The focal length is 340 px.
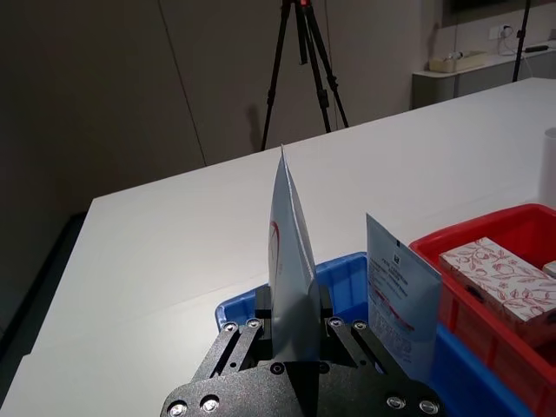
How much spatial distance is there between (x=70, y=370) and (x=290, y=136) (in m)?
2.045

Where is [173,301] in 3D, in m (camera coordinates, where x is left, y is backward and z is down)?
(0.155, -0.506, 0.133)

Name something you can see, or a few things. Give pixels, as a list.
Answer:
- tube (290, 252)

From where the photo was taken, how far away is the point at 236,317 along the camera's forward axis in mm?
368

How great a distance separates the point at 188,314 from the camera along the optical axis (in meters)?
0.477

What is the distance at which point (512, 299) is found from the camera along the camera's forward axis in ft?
0.988

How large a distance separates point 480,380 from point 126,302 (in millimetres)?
473

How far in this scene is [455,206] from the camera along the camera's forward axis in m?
0.570

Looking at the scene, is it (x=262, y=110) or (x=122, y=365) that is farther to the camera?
(x=262, y=110)

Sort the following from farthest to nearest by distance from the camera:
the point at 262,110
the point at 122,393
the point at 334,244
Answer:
the point at 262,110 > the point at 334,244 > the point at 122,393

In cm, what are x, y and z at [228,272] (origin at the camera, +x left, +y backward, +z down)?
(7.9, -54.0, 9.5)

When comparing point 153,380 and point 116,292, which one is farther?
point 116,292

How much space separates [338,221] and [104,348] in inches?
15.89

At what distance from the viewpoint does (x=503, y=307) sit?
0.978ft

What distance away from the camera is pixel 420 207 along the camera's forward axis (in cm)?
59.0

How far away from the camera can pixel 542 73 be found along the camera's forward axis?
256.8cm

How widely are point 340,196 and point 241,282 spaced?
0.266m

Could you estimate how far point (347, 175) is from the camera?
0.724 m
